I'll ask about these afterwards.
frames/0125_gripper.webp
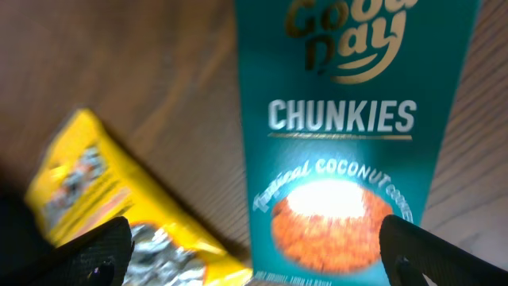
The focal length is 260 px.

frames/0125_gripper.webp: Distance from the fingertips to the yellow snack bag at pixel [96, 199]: 131 mm.
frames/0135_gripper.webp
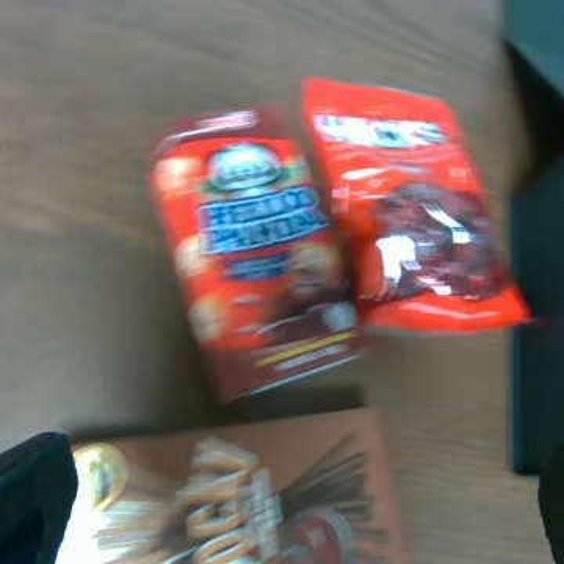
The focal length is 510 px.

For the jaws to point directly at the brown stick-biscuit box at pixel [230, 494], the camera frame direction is down.
